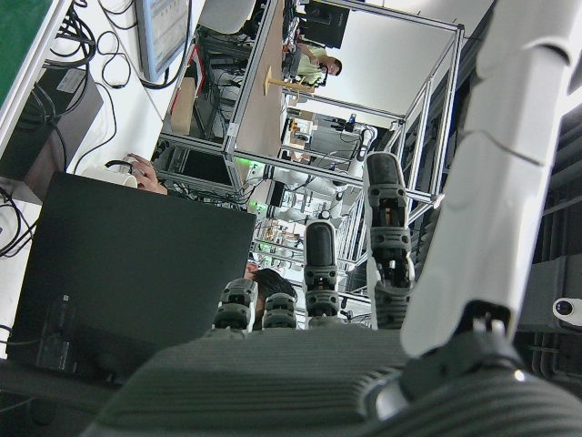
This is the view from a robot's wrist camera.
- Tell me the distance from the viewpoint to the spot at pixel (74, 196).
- It's roughly 619 mm from the lens.
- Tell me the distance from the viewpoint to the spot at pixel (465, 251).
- It's roughly 79 mm from the lens.
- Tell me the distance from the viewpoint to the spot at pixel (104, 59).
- It's roughly 867 mm from the lens.
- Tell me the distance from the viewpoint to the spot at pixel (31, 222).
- It's roughly 728 mm from the lens.
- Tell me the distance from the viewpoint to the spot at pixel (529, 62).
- It's roughly 81 mm from the lens.
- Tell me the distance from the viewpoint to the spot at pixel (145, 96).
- It's roughly 1089 mm from the lens.
